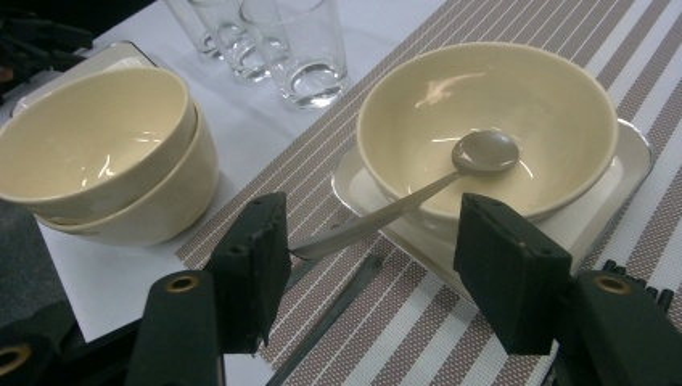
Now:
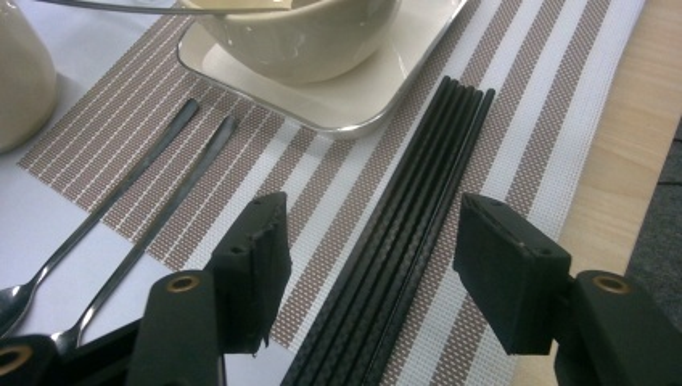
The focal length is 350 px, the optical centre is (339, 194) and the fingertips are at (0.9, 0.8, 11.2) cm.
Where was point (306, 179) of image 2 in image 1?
[451, 345]
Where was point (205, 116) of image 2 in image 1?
[348, 245]
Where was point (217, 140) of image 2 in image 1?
[360, 275]
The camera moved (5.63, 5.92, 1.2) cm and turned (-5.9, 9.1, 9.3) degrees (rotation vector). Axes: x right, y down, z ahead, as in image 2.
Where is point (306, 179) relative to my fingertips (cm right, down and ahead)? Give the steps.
Match in image 1: (451, 345)
Lens distortion: small
Corrected for the turn = (451, 345) rotated by (5.9, -9.1, -9.3) degrees = (408, 285)
Parallax in y = 285 - 179 = 106 px
Pixels from centre = 285 - 194 = 91 px
Depth = (focal length * move down - pixels from centre * move ahead) / parallax = (350 * 5.92 - 91 * 1.2) / 106 = (2072 - 109.2) / 106 = 1962.8 / 106 = 18.5 cm
Right of the camera = (x - centre x) * depth / focal length = (306 - 339) * 18.5 / 350 = -1.7 cm
Down from the camera = (y - centre y) * depth / focal length = (179 - 194) * 18.5 / 350 = -0.8 cm
From the fingertips = (right, down, depth) - fingertips = (-1.7, -0.8, 18.5) - (0.9, 0.8, 11.2) = (-2.6, -1.6, 7.3) cm
Is that point where the fingertips would close? no
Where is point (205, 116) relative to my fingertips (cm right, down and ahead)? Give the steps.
Match in image 1: (348, 245)
Lens distortion: small
Corrected for the turn = (348, 245) rotated by (5.9, -9.1, -9.3) degrees = (298, 211)
Parallax in y = 211 - 116 = 95 px
Pixels from centre = 211 - 194 = 17 px
Depth = (focal length * move down - pixels from centre * move ahead) / parallax = (350 * 5.92 - 17 * 1.2) / 95 = (2072 - 20.4) / 95 = 2051.6 / 95 = 21.6 cm
Right of the camera = (x - centre x) * depth / focal length = (205 - 339) * 21.6 / 350 = -8.3 cm
Down from the camera = (y - centre y) * depth / focal length = (116 - 194) * 21.6 / 350 = -4.8 cm
From the fingertips = (right, down, depth) - fingertips = (-8.3, -4.8, 21.6) - (0.9, 0.8, 11.2) = (-9.2, -5.6, 10.4) cm
Is that point where the fingertips would close? no
